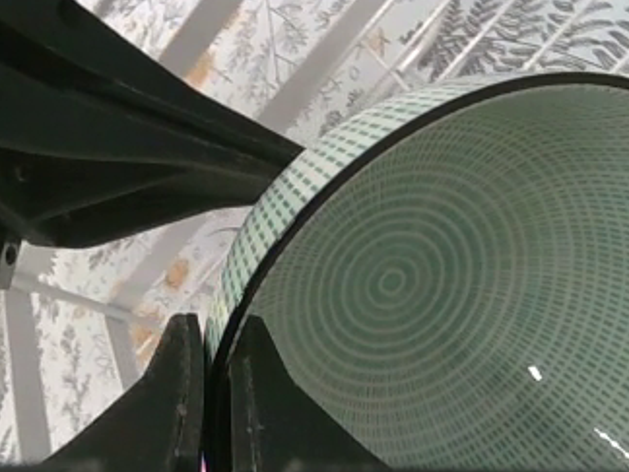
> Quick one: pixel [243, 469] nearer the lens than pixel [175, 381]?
Yes.
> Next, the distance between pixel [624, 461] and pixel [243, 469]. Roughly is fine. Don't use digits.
Thirteen centimetres.
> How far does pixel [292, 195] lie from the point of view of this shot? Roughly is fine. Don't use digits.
Twelve centimetres.
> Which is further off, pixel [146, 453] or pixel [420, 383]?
Pixel [420, 383].
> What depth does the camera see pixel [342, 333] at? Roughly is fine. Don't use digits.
Seventeen centimetres.
